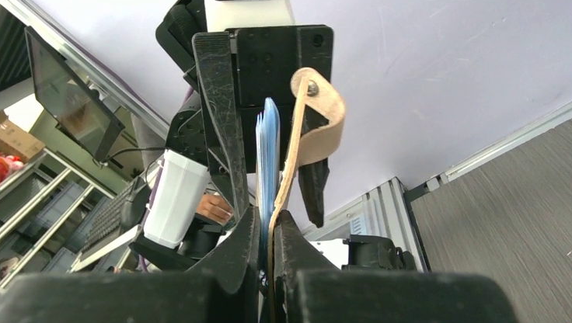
What's nearer the camera in this picture, point (113, 50) or point (501, 222)? Answer in a sentence.
In this photo, of point (113, 50) and point (501, 222), the one closer to the camera is point (501, 222).
If you measured from the camera, would point (276, 98) or point (426, 85) be closer? Answer in a sentence.
For point (276, 98) versus point (426, 85), closer to the camera is point (276, 98).
What's the z-distance of point (378, 98) from the camera? (in m) Answer in a sentence.
Point (378, 98) has a depth from the camera of 0.662 metres.
How far away does point (285, 136) sit from the point where this was shot? (in m) Answer in a sentence.
Point (285, 136) is at a depth of 0.231 metres.
How far back from the lens is point (315, 45)? (in m) Answer in a sentence.
As far as I can tell, point (315, 45) is 0.211 metres from the camera.
What's the distance between point (315, 45) and point (426, 85)? (in m) Answer in a sentence.
Measured in 3D, the distance from point (315, 45) to point (426, 85) is 0.498 metres.
